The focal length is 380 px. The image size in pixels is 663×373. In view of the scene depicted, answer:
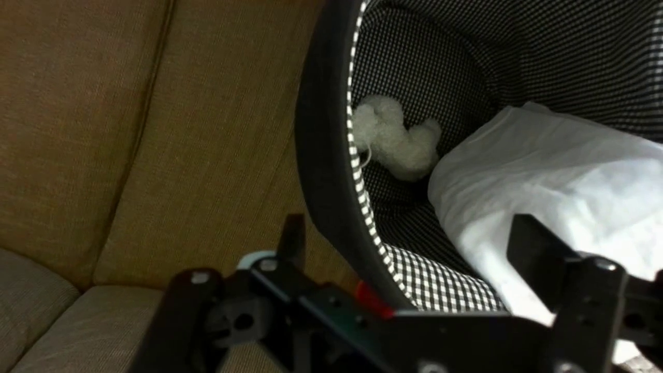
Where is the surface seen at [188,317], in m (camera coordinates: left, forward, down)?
(0.035, 0.091, 0.031)

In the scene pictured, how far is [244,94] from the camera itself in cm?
67.6

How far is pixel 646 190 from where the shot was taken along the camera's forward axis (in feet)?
0.976

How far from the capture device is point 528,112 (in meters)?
0.520

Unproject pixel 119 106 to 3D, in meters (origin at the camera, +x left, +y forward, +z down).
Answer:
(0.358, 0.637, -0.137)

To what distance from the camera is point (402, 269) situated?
24.4 centimetres

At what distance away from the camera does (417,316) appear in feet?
0.313

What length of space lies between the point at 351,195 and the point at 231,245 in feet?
1.798

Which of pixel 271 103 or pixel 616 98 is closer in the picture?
pixel 616 98

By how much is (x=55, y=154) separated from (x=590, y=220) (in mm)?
748

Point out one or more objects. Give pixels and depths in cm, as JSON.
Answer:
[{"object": "fluffy white wad", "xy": [401, 140], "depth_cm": 59.6}]

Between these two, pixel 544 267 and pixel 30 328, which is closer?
pixel 544 267

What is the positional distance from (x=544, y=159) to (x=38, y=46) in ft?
2.463

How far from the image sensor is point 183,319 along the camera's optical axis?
9.1cm

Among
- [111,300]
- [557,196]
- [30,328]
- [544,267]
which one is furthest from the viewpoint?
[111,300]

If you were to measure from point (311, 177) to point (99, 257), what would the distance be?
2.104 feet

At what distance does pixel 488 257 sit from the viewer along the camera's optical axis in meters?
0.329

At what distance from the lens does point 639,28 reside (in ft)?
1.251
